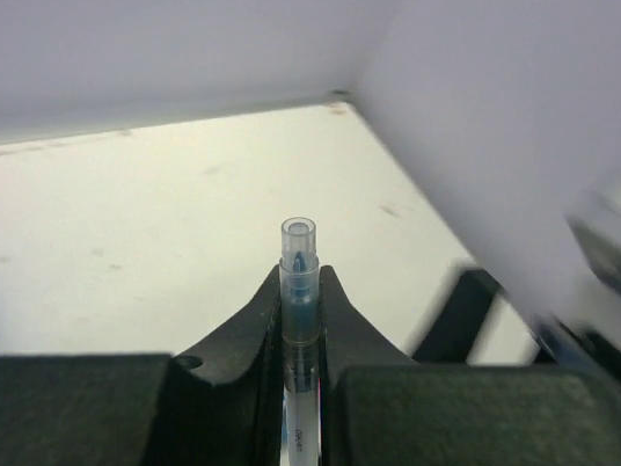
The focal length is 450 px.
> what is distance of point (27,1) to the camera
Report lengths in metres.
0.47
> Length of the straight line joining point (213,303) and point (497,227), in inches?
20
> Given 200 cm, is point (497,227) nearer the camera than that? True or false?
True.
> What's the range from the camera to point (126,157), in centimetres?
60
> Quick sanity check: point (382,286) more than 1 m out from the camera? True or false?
False.
